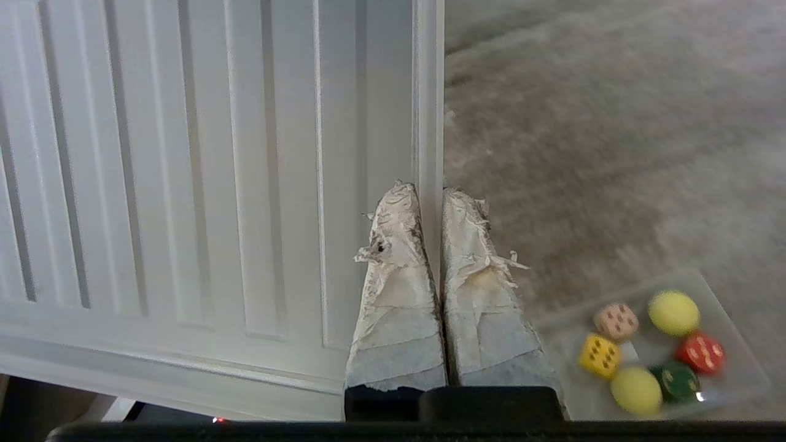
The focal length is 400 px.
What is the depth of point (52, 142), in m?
0.221
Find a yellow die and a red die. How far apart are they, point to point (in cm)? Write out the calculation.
Yellow die: pixel (602, 353), depth ≈ 61.2 cm
Red die: pixel (700, 352), depth ≈ 59.3 cm
Offset in the image plane ≈ 14.0 cm
Depth offset = 61.2 − 59.3 = 1.9 cm
Distance = √(offset in the image plane² + depth offset²) = √(14.0² + 1.9²) = 14.1 cm
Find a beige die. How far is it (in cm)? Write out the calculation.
Pixel: (615, 318)
Edges: (604, 334), (630, 309)
Apparent size = √((630 − 604)² + (334 − 309)²) = 36 px
Actual size ≈ 5.9 cm
Depth = focal length × actual size / apparent size = 400 × 5.9 / 36 = 65.6 cm
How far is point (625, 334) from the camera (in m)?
0.616
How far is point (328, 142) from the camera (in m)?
0.187
